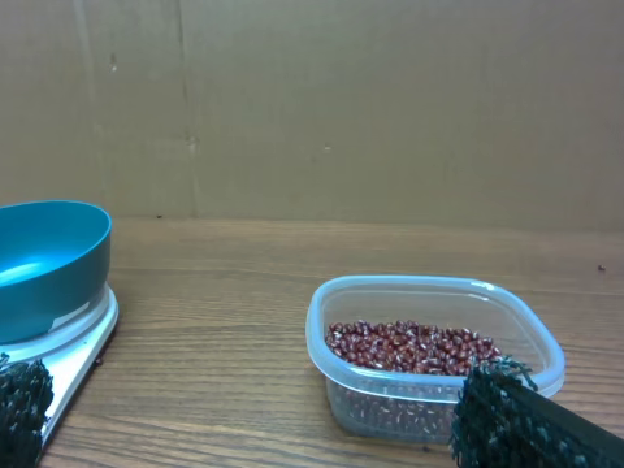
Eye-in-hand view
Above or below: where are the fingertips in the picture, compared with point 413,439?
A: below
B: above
B
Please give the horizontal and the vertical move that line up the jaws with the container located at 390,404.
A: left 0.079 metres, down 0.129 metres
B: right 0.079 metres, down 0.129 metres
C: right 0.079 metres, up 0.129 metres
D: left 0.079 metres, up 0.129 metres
B
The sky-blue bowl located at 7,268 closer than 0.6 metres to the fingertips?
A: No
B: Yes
B
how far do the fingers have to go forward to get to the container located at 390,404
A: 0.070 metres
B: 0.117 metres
B
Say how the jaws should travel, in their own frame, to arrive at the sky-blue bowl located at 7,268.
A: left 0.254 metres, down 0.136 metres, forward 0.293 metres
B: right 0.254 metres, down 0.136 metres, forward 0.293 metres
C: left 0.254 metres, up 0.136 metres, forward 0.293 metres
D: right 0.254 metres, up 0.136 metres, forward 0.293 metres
A
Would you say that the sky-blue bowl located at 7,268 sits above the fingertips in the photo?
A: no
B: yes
B
